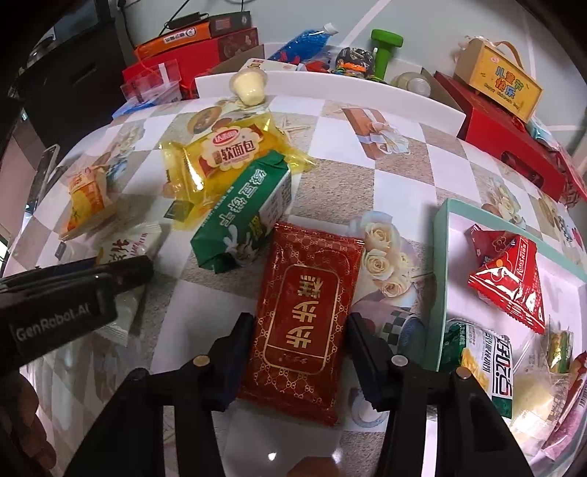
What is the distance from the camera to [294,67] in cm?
31.0

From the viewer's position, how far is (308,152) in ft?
0.621

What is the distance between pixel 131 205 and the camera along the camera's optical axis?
0.168m

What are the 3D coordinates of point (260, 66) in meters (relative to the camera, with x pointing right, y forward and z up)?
(-0.069, 0.304, 0.360)

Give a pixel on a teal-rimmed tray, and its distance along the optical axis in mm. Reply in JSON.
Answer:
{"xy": [440, 257], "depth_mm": 125}

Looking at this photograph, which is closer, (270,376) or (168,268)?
(270,376)

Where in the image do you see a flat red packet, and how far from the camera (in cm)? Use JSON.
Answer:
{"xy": [308, 294], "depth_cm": 12.3}

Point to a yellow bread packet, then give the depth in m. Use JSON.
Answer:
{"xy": [220, 154], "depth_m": 0.132}

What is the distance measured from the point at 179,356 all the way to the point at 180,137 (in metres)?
0.226

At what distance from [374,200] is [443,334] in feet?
0.372

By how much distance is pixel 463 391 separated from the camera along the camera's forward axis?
5.3 cm

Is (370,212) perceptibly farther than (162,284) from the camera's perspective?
Yes

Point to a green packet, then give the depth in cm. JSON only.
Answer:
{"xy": [246, 213], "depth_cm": 11.3}

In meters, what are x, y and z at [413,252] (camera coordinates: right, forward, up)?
(0.084, 0.149, 0.005)

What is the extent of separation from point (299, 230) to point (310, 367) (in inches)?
2.99

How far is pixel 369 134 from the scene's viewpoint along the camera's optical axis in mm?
199

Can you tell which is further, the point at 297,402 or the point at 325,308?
the point at 325,308

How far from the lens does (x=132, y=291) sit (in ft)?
0.381

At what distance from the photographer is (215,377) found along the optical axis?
71mm

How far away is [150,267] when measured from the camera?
0.124 metres

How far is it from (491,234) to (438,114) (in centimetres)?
21.1

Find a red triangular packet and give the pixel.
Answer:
(510, 279)
